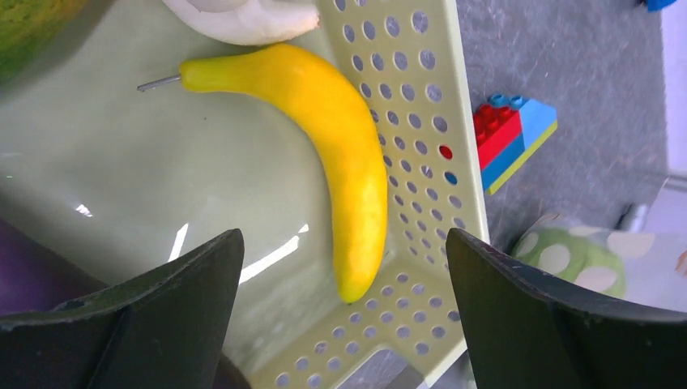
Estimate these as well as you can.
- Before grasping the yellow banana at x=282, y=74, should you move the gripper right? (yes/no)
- no
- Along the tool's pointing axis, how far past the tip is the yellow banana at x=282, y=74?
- approximately 0.062 m
